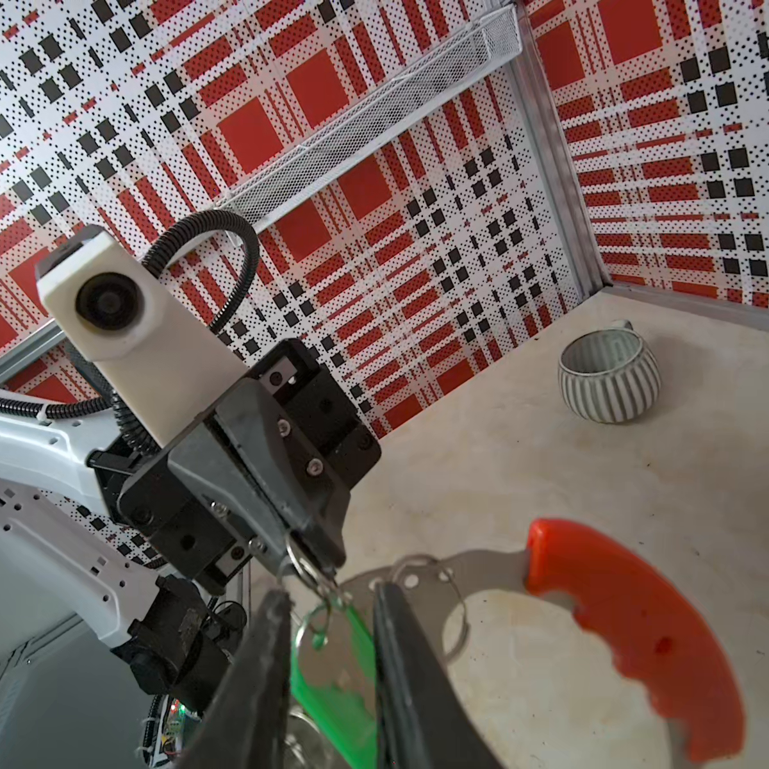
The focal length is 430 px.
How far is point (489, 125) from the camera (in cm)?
68.2
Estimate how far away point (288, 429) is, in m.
0.166
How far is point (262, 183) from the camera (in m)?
0.608
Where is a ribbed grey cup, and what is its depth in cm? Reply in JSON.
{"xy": [608, 386], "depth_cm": 47.5}
